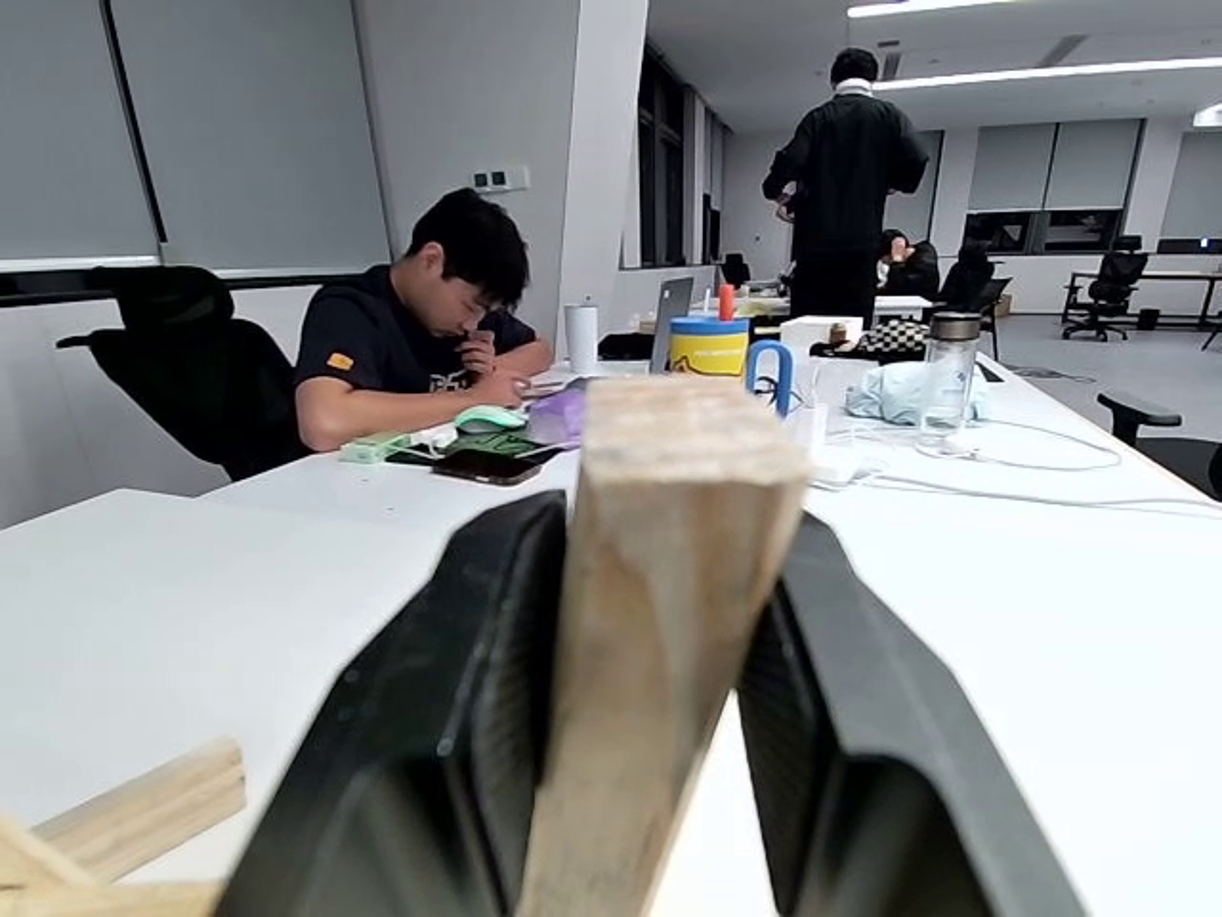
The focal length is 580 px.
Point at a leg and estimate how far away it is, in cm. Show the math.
Position in the image: (659, 575)
Opposite edges: (558, 638), (743, 666)
Span in the image = sqrt((743 - 558)**2 + (666 - 638)**2) = 187 px
Physical span ~ 2.3 cm
Distance = focal length * physical span / span in the image = 580 * 2.3 / 187 = 7.1 cm
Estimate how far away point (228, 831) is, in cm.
27.1
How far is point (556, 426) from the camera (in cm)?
87.0
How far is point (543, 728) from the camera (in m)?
0.075
